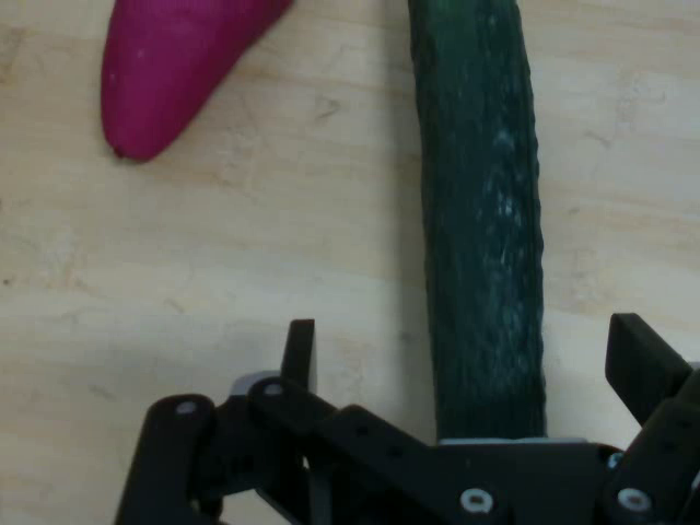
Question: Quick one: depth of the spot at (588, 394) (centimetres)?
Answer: Roughly 21.3 cm.

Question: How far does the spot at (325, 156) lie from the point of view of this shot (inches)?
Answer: Roughly 9.3 in.

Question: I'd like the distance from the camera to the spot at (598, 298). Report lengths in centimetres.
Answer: Roughly 22.1 cm.

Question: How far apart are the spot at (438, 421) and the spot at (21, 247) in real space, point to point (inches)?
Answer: Roughly 6.0 in.

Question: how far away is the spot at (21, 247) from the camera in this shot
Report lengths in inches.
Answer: Roughly 9.0 in.

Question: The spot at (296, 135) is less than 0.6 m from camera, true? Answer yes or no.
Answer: Yes.

